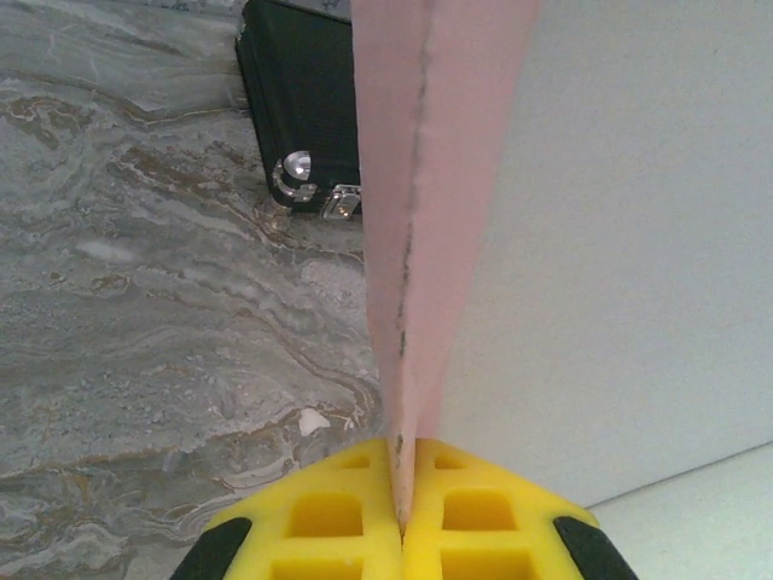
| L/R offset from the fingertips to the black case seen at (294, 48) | 9.1 centimetres to the left |
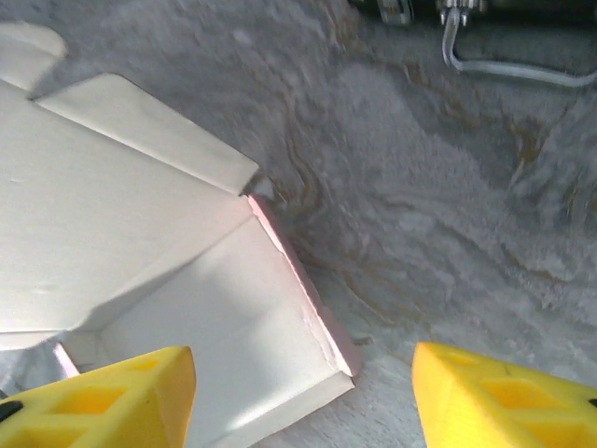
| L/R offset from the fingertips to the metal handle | 10.7 centimetres to the right |
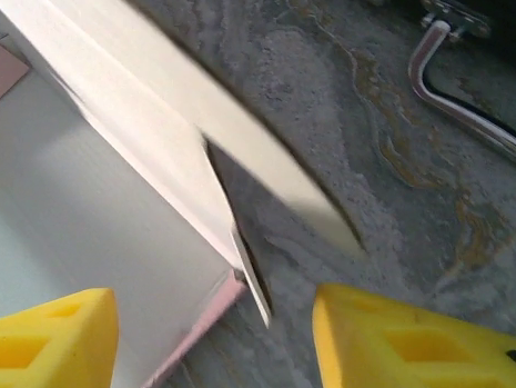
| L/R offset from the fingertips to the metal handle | 12.1 centimetres to the right |
